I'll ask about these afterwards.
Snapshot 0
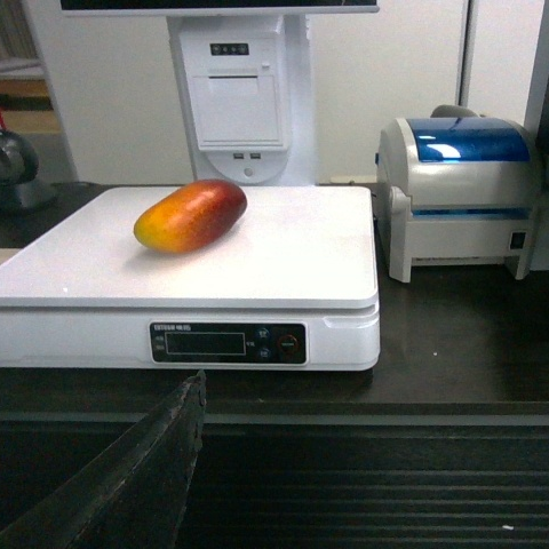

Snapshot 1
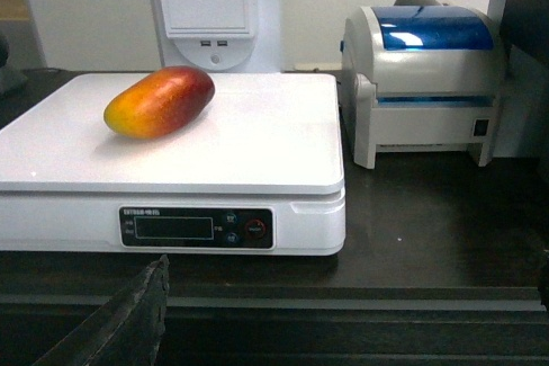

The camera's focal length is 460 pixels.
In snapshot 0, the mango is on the left.
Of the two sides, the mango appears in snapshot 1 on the left.
